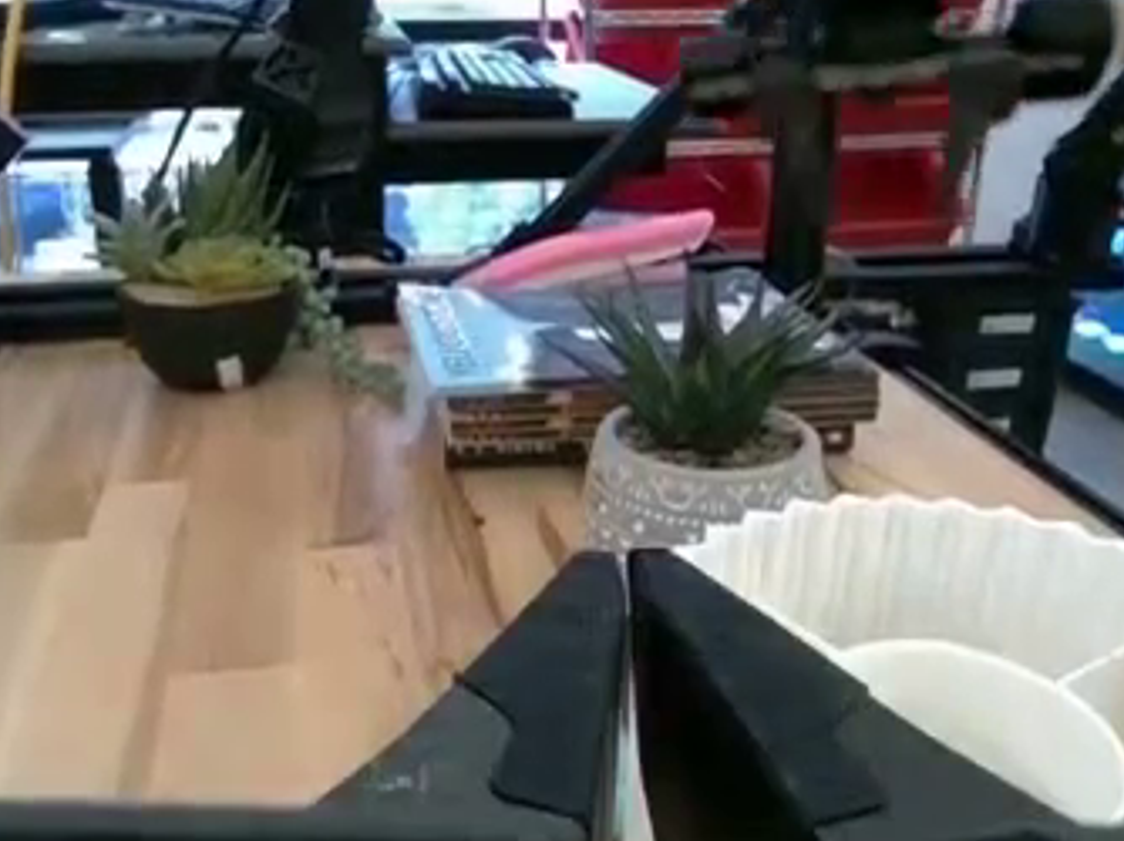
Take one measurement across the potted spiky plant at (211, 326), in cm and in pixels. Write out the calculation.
Actual span ≈ 12.2 cm
Edges: (149, 365), (310, 267)
Apparent span = √((310 - 149)² + (365 - 267)²) = 188 px
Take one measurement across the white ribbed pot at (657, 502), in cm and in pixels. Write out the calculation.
Actual span ≈ 9.8 cm
Edges: (587, 479), (826, 479)
Apparent span = 826 - 587 = 239 px
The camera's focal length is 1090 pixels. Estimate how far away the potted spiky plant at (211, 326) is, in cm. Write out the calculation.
Distance = focal length · actual span / apparent span = 1090 · 12.2 / 188 = 70.7 cm
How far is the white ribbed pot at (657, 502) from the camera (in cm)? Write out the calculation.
Distance = focal length · actual span / apparent span = 1090 · 9.8 / 239 = 44.7 cm
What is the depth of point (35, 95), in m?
1.19
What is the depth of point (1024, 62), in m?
0.48
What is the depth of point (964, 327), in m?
0.92
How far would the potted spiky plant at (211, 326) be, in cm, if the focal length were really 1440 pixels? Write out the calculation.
Distance = focal length · actual span / apparent span = 1440 · 12.2 / 188 = 93.4 cm
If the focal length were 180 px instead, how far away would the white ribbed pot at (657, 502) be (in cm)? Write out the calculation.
Distance = focal length · actual span / apparent span = 180 · 9.8 / 239 = 7.4 cm
